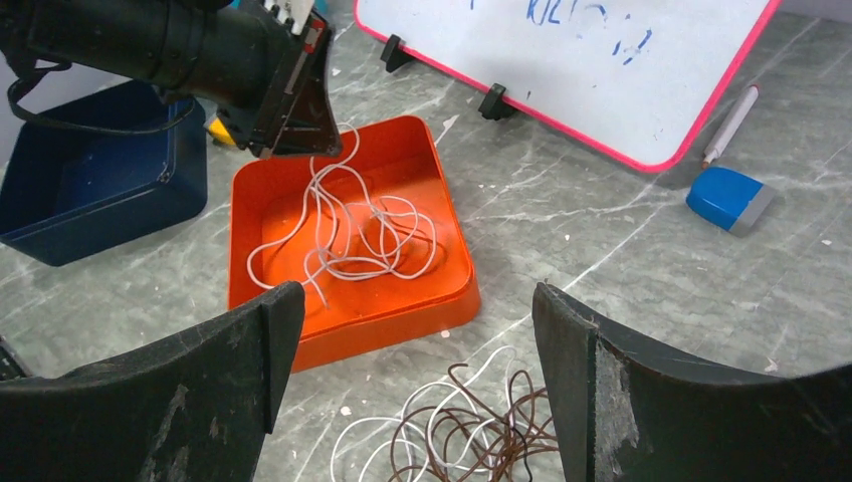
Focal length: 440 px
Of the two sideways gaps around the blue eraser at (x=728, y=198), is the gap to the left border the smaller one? no
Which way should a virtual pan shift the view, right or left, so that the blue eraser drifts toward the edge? left
